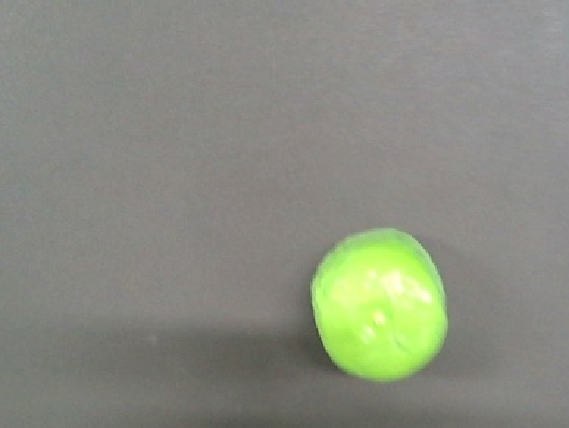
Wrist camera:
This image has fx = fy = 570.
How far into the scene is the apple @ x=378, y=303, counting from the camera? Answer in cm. 24.9 cm
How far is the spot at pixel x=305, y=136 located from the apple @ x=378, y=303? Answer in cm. 11.5 cm
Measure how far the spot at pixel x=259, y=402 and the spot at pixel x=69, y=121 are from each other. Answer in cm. 19.7 cm
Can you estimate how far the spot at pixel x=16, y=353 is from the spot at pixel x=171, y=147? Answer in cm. 15.8 cm
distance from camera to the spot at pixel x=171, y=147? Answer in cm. 33.4 cm
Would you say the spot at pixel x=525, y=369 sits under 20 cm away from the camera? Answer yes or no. No
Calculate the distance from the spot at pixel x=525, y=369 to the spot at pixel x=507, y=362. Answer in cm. 1.1 cm
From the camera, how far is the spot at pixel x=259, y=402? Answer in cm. 33.2 cm
